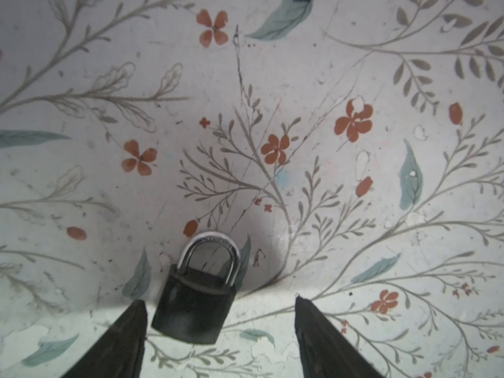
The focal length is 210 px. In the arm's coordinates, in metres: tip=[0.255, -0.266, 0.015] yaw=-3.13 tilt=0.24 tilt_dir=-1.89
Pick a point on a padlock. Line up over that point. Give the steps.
Padlock: at (198, 295)
Going straight down, the gripper lands at: (221, 309)
Error right in the image ~ -0.010 m
Error up in the image ~ 0.009 m
Image right, in the arm's axes = (cos(yaw), sin(yaw)) = (cos(-3.13), sin(-3.13)) = (-1.000, -0.012)
Image up, in the arm's axes = (-sin(yaw), cos(yaw)) = (0.012, -1.000)
Move = error right * image right + error up * image up = -0.010 * (-1.000, -0.012) + 0.009 * (0.012, -1.000) = (0.010, -0.009) m
Goal = tip + move = (0.255, -0.266) + (0.010, -0.009) = (0.265, -0.275) m
Distance to move = sqrt(0.010**2 + (-0.009)**2) = 0.013 m
Lined up already (within 0.02 m)? 0.013 < 0.02, so yes
